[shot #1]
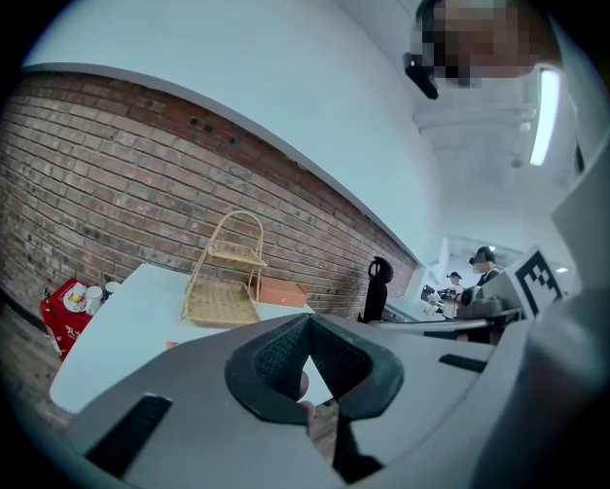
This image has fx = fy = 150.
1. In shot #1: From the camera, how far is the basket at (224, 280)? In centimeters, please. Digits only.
54.6
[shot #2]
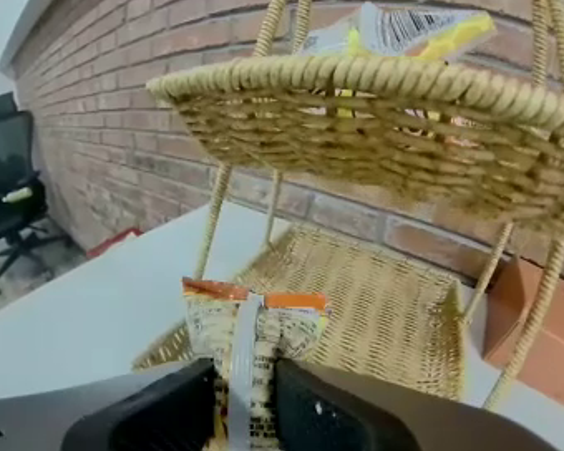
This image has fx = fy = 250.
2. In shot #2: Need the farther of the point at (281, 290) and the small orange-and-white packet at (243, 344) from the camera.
point at (281, 290)
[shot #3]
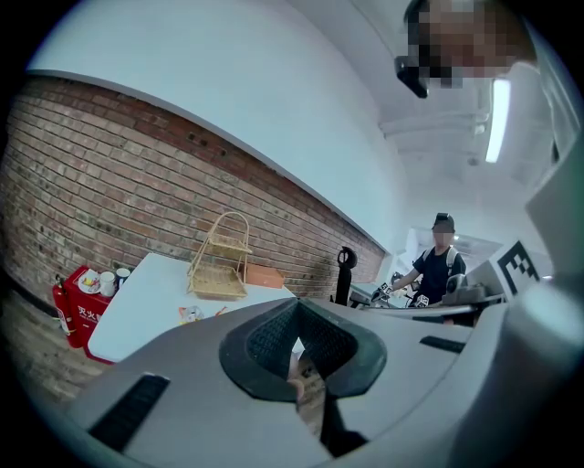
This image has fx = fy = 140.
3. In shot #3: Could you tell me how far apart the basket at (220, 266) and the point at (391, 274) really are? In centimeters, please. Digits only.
322.7
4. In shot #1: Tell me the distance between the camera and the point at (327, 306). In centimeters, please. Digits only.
110.7
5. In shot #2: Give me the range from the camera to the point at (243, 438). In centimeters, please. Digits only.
8.3
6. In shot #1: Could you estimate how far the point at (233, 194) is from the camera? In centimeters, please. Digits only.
59.0
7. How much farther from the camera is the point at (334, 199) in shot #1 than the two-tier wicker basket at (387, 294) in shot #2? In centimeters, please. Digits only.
62.8
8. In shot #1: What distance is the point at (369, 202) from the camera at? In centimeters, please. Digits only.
88.9
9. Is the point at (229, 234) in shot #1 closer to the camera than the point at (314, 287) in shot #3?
Yes
